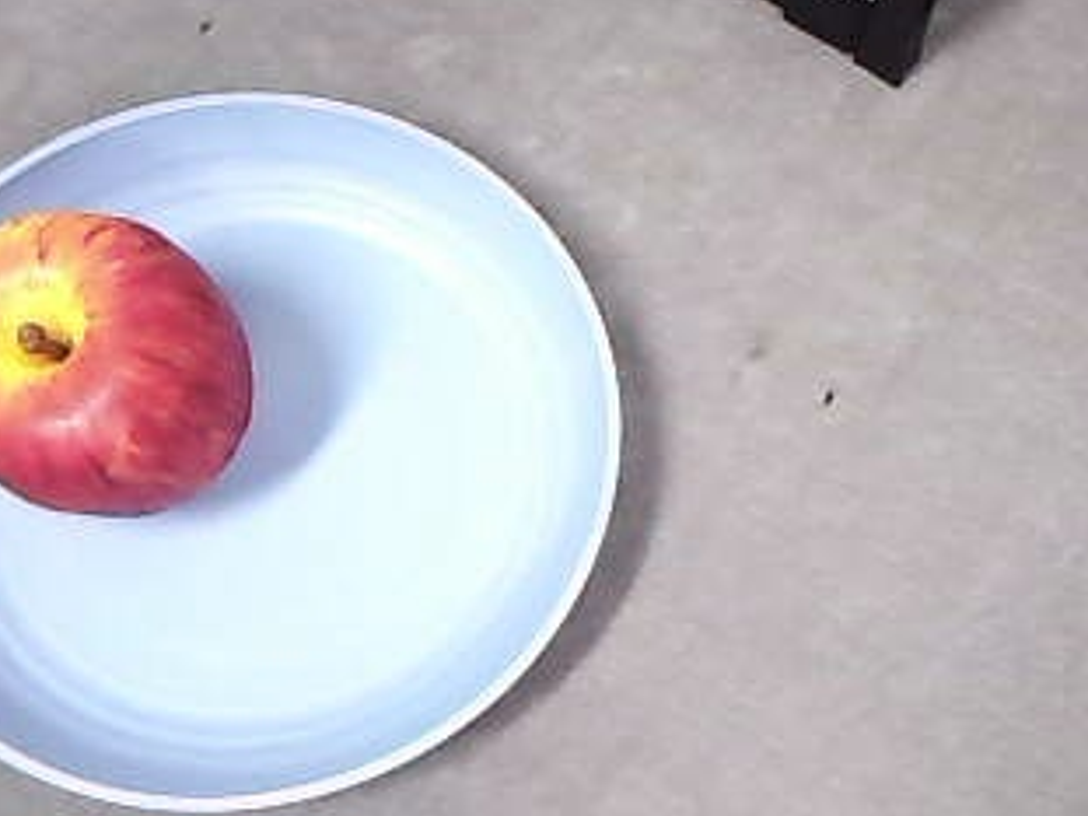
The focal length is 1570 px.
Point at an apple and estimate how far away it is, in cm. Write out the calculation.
Location: (85, 358)
Edges: (90, 215), (90, 513)
Span in the image = 513 - 215 = 298 px
Real span: about 7.0 cm
Distance = focal length * real span / span in the image = 1570 * 7.0 / 298 = 36.9 cm
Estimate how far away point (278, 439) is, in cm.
42.9
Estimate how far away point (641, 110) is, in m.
0.47
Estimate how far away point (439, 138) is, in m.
0.43
